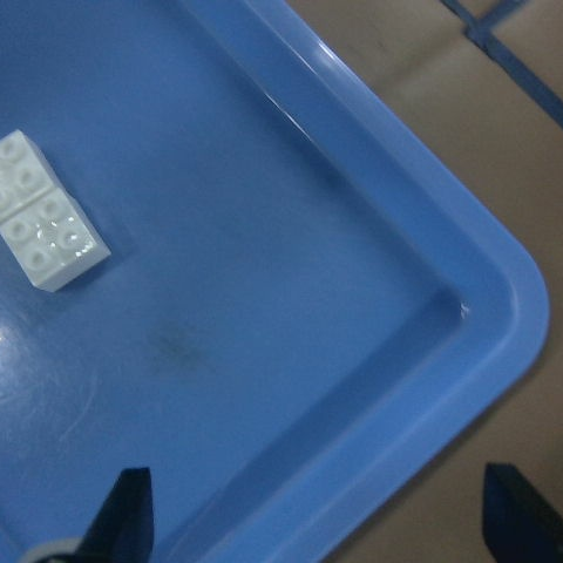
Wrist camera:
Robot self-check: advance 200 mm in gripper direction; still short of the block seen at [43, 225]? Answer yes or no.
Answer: No.
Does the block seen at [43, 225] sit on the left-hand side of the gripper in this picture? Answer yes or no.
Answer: Yes.
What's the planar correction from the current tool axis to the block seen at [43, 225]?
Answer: 112 mm left; 76 mm up.
